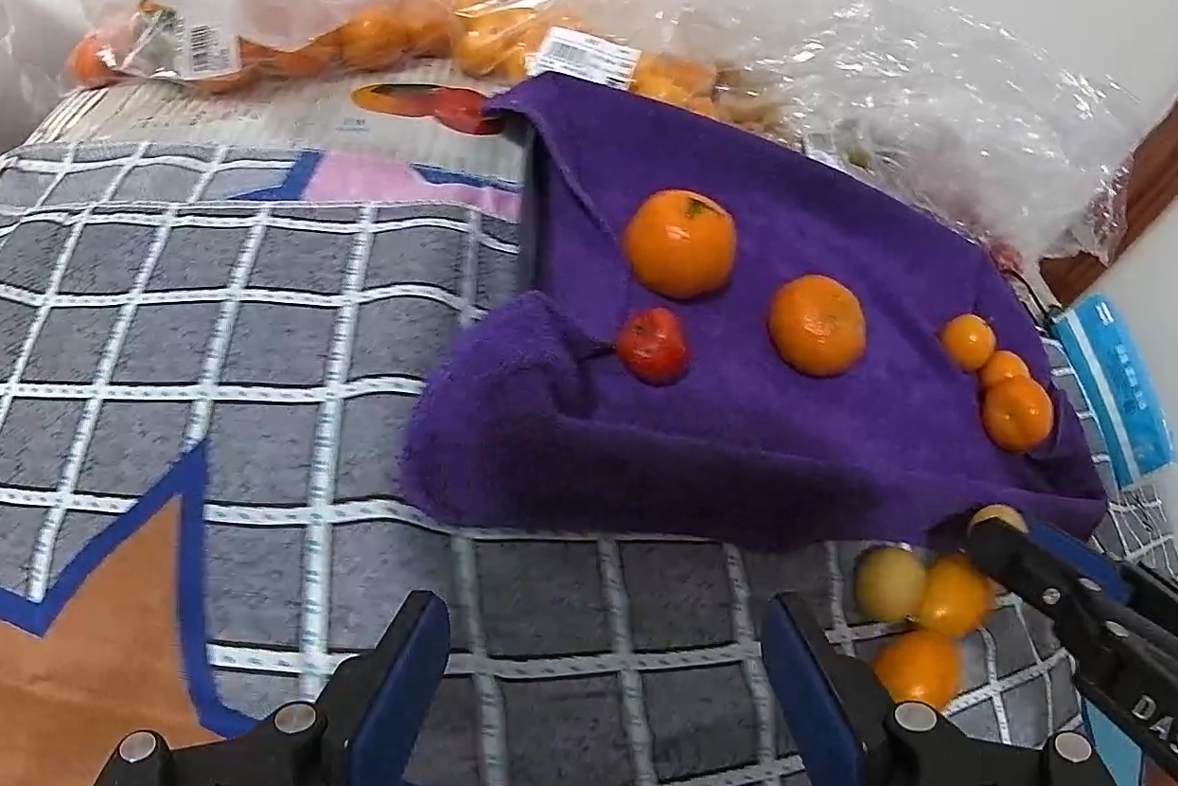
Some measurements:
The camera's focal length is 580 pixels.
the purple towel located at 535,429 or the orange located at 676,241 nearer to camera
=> The purple towel.
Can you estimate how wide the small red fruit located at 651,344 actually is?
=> About 2.2 centimeters.
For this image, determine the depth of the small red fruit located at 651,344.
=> About 18.2 centimeters.
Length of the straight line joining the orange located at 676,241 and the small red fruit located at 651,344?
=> About 4.7 centimeters.
